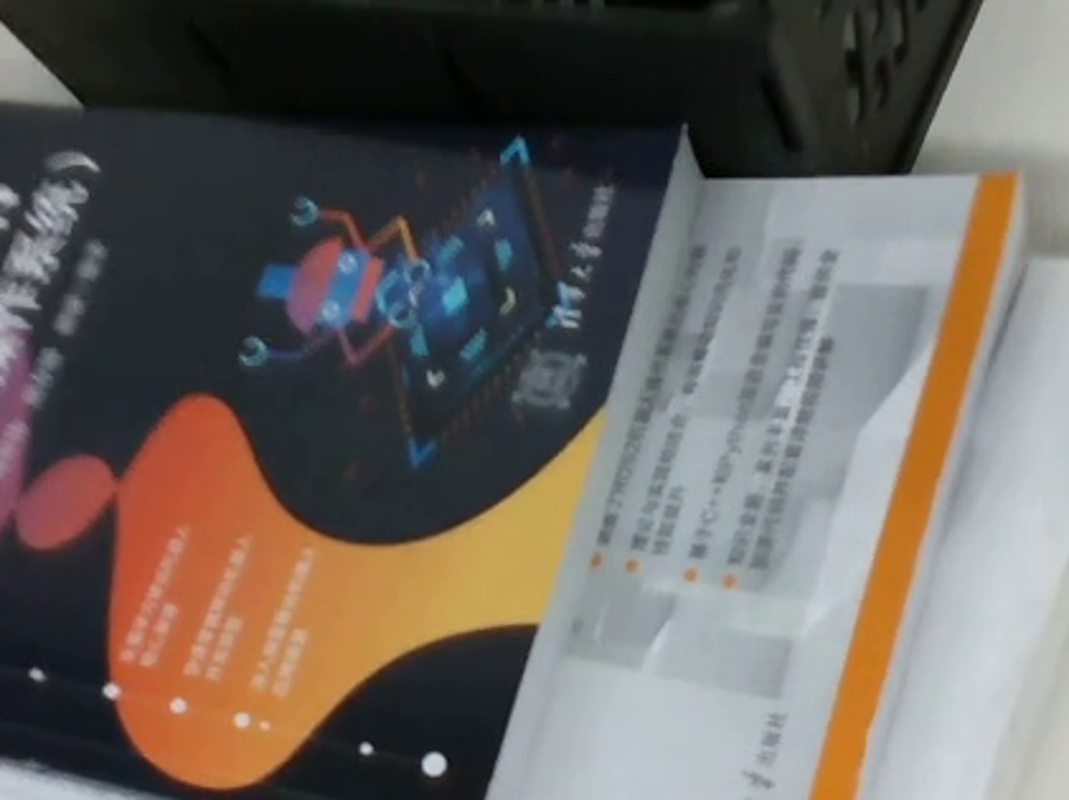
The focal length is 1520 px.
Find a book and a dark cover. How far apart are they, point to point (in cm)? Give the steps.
Book: at (1065, 405), depth ≈ 31.6 cm
Dark cover: at (201, 526), depth ≈ 35.4 cm
Offset in the image plane ≈ 18.6 cm
Depth offset = 35.4 − 31.6 = 3.8 cm
Distance = √(offset in the image plane² + depth offset²) = √(18.6² + 3.8²) = 19.0 cm
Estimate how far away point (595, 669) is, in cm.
30.7
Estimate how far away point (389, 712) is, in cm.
31.4
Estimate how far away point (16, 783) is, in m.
0.363
